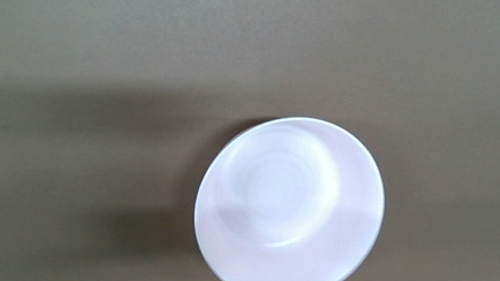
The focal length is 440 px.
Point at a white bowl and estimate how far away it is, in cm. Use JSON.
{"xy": [289, 203], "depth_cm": 31.7}
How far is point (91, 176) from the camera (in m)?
0.292
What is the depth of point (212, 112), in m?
0.295
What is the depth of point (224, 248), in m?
0.304
